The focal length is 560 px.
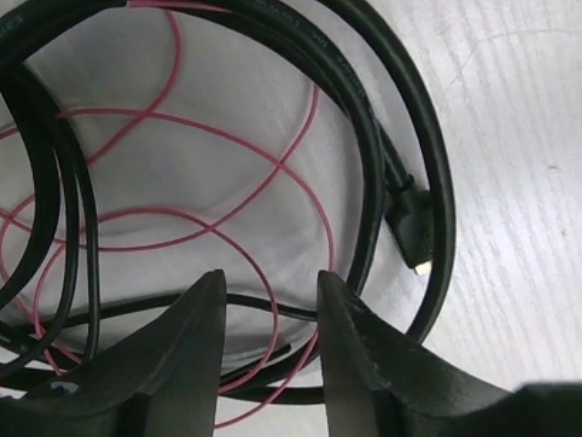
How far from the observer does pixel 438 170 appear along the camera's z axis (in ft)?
0.440

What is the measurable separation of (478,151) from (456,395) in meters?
0.094

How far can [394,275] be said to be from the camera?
6.71 inches

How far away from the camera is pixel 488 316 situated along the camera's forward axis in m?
0.182

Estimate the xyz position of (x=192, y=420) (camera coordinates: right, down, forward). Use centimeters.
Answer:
(-1.8, 3.7, 10.2)

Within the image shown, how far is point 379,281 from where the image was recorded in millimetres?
171

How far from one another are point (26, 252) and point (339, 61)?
0.085 meters

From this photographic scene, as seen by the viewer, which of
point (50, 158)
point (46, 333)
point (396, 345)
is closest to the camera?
point (396, 345)

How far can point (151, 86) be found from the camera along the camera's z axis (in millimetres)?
136

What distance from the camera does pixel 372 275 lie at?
0.170 metres

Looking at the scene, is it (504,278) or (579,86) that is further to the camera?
(504,278)

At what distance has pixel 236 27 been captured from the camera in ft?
0.389

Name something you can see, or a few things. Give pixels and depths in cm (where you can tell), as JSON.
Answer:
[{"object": "thin pink wire", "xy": [168, 211]}, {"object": "tiny plug", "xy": [414, 244], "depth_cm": 15.5}]

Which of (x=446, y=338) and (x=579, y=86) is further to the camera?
(x=446, y=338)

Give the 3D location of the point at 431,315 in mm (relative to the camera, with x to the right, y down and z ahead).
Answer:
(39, 27, 158)

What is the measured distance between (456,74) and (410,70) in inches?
1.00

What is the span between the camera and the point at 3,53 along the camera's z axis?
108mm

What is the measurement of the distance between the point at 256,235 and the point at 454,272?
0.203ft
